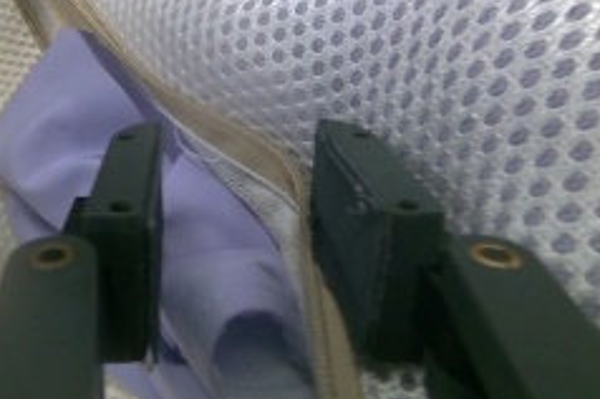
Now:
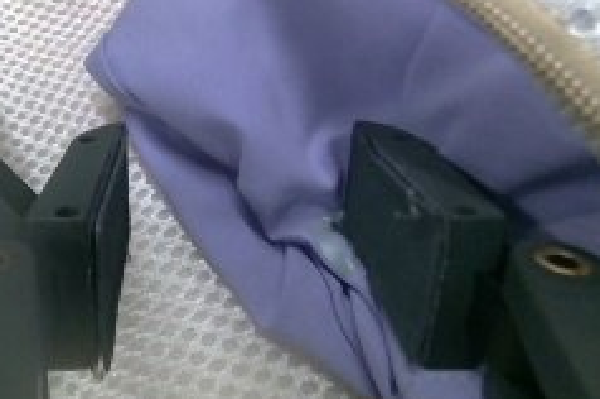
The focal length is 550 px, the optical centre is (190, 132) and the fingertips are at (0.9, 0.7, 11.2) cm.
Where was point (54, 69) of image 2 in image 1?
out of view
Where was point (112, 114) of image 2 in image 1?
[3, 193]
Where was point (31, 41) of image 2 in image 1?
out of view
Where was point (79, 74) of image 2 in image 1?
out of view
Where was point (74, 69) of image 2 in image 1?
out of view
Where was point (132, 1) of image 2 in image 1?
[10, 102]
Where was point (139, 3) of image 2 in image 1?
[16, 105]
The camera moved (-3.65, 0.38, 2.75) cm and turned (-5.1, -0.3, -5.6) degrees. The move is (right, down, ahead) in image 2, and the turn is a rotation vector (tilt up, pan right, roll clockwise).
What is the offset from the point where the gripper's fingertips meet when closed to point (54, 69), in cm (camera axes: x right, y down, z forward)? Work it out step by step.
Same point in image 1: out of view, so can't triangulate
Depth by eye ≈ 15.0 cm
Right of the camera = (x - centre x) · depth / focal length = (54 - 190) · 15.0 / 550 = -3.7 cm
Down from the camera = (y - centre y) · depth / focal length = (69 - 132) · 15.0 / 550 = -1.7 cm
Offset = (right, down, depth) - fingertips = (-3.7, -1.7, 15.0) - (0.9, 0.7, 11.2) = (-4.6, -2.4, 3.8) cm
Between the fingers? no
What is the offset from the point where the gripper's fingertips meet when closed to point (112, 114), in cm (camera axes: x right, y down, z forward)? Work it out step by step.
Same point in image 1: (3, 193)
Lens distortion: small
Without the rotation = (3, 193) rotated by (5.1, 0.3, 5.6) degrees = (4, 126)
Shift in x = 4 - 112 = -108 px
Pixels from centre = 4 - 190 = -186 px
Depth = (focal length · move right - pixels from centre · move ahead) / shift = (550 · (-3.65) - (-186) · 2.75) / (-108) = (-2007.5 - (-511.5)) / (-108) = -1496 / (-108) = 13.9 cm
Right of the camera = (x - centre x) · depth / focal length = (112 - 190) · 13.9 / 550 = -2.0 cm
Down from the camera = (y - centre y) · depth / focal length = (114 - 132) · 13.9 / 550 = -0.5 cm
Offset = (right, down, depth) - fingertips = (-2.0, -0.5, 13.9) - (0.9, 0.7, 11.2) = (-2.9, -1.2, 2.7) cm
Between the fingers? no
